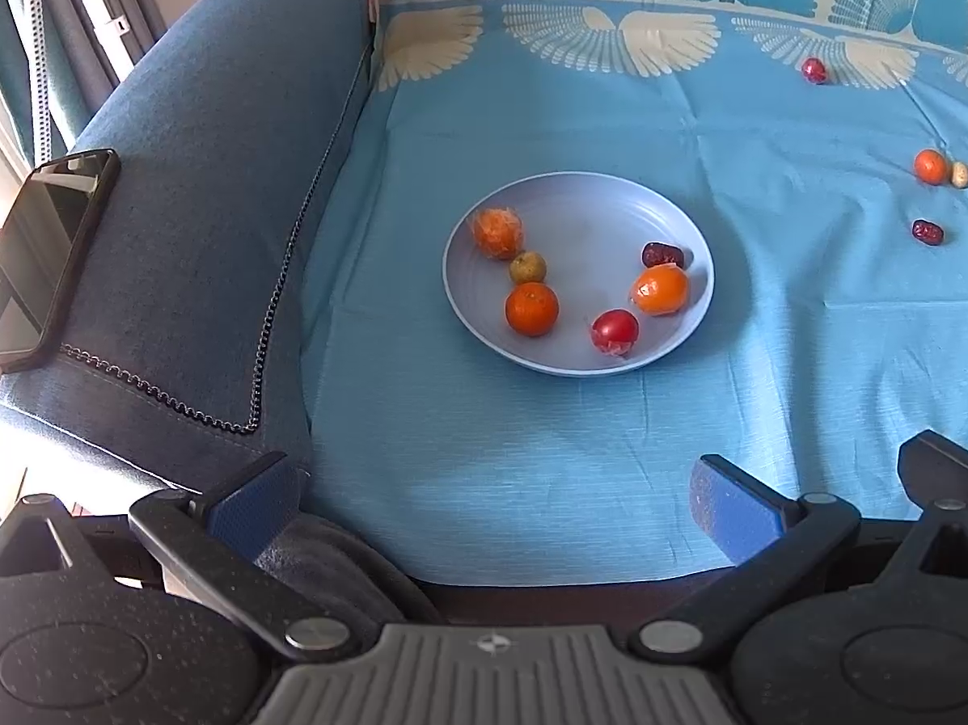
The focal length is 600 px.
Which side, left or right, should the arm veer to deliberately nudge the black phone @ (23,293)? Left
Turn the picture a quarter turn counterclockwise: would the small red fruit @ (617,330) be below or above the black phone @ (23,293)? Above
